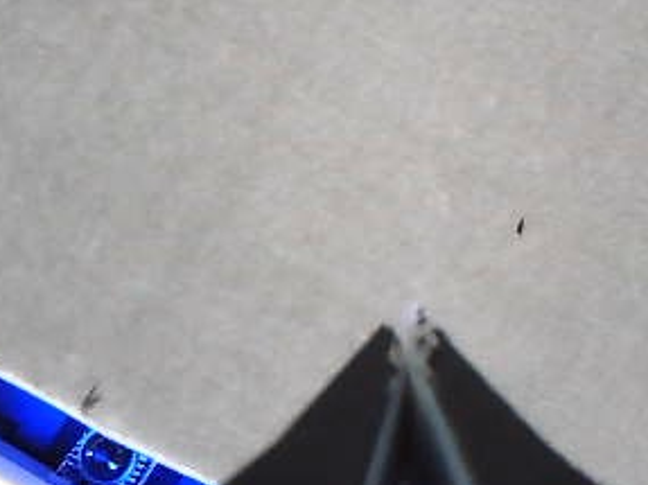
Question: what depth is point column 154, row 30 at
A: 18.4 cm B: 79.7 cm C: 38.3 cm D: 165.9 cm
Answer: C

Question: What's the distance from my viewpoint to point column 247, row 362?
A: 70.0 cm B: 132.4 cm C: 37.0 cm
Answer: C

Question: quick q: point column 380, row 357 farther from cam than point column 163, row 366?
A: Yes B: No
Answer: B

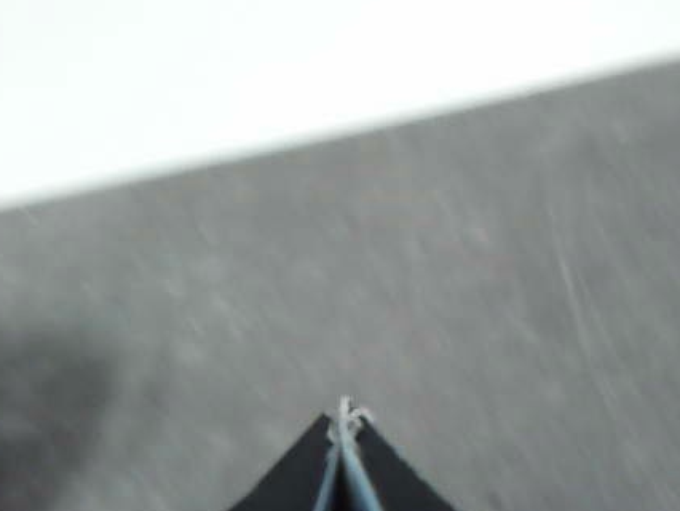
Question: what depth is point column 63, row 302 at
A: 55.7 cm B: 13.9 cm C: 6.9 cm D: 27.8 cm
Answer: A

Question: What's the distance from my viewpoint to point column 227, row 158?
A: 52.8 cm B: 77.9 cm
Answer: B

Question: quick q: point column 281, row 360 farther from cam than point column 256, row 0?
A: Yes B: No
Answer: B

